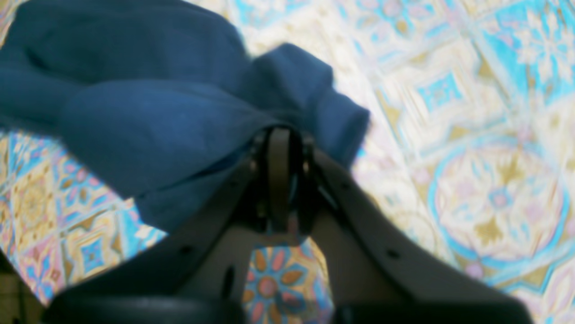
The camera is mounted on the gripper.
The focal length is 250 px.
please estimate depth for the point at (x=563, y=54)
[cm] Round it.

About 17 centimetres from the camera.

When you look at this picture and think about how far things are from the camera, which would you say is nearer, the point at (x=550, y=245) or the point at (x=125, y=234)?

the point at (x=550, y=245)

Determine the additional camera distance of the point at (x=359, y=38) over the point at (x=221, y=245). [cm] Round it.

15 centimetres, approximately.

